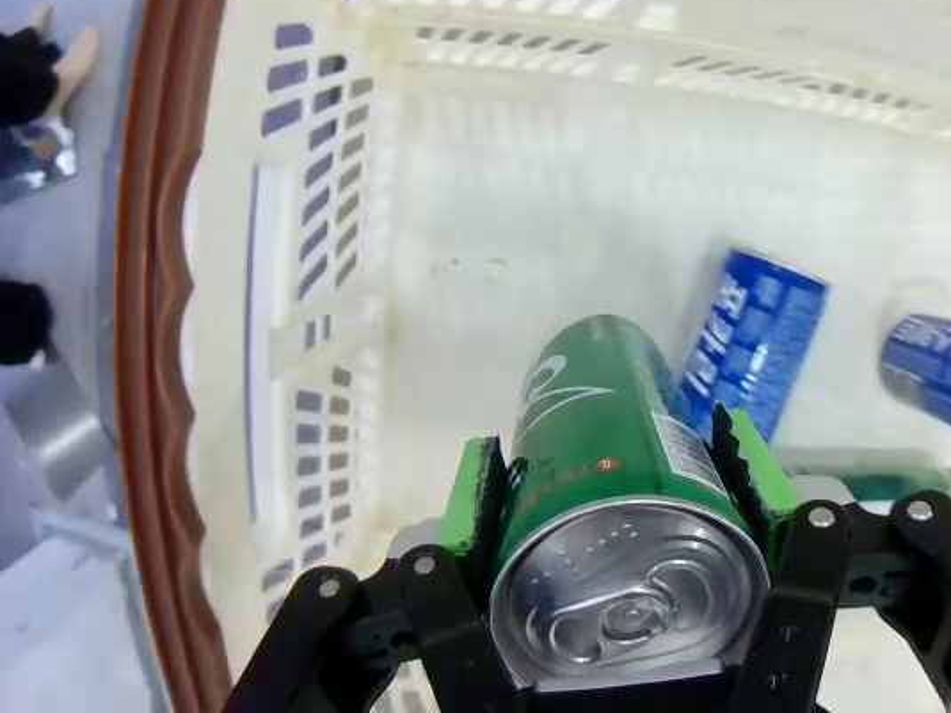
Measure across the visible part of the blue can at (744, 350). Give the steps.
True size: about 4.8 cm
Endpoints: (699, 334), (799, 371)
Size in pixels = sqrt((799 - 699)^2 + (371 - 334)^2) = 107 px
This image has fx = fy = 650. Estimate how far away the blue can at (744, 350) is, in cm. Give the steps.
Distance = focal length * true size / size in pixels = 650 * 4.8 / 107 = 29.2 cm
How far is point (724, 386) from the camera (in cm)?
27.3
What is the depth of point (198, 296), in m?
0.120
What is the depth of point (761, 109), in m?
0.309
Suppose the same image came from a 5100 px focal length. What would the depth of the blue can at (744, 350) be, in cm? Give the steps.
Distance = focal length * true size / size in pixels = 5100 * 4.8 / 107 = 228.8 cm
